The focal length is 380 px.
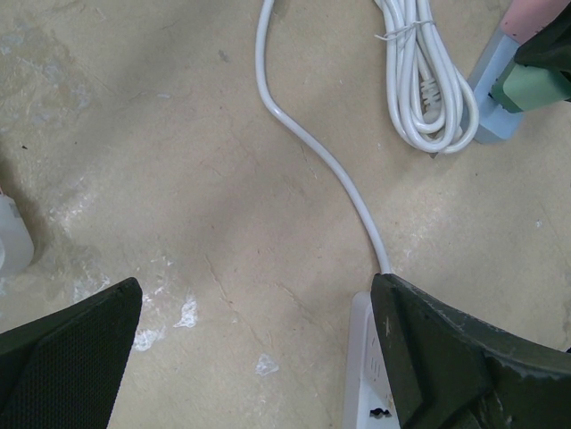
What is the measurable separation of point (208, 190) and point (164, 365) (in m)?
0.131

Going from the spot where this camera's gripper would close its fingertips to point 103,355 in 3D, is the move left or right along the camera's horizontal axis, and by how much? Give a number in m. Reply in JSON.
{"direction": "left", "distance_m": 0.044}

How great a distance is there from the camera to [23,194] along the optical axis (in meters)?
0.265

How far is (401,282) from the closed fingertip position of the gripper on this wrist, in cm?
5.2

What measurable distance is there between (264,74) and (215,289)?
0.535 feet

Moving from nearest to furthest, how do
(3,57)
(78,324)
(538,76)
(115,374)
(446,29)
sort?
(78,324)
(115,374)
(538,76)
(3,57)
(446,29)

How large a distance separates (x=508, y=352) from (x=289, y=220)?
22.2 centimetres

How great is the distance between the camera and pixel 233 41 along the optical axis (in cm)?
28.8

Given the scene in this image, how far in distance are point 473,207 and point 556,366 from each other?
0.276 metres

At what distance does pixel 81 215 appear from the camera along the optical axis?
270mm

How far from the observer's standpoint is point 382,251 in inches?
11.53

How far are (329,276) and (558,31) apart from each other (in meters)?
0.210

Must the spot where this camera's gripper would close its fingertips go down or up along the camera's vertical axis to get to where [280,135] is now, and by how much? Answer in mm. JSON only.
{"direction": "up", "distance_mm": 85}

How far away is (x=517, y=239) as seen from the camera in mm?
318

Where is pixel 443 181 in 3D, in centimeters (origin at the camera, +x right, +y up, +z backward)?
(12.8, 2.6, -31.0)

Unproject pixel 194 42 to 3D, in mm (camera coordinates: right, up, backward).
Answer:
(-67, 127, -283)

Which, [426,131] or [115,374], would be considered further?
[426,131]

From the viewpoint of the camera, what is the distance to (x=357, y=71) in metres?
0.301

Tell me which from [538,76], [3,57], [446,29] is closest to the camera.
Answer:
[538,76]

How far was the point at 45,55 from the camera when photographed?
0.881 ft

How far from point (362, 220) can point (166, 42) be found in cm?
19.7

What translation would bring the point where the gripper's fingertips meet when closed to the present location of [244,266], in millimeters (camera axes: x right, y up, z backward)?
(-21, -13, -138)

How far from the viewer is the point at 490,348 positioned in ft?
0.253

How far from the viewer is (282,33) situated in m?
0.293

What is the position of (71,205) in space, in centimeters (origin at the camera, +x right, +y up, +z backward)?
(-15.2, 0.7, -26.9)

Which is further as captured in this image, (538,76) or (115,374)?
(538,76)

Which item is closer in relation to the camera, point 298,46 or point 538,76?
point 538,76
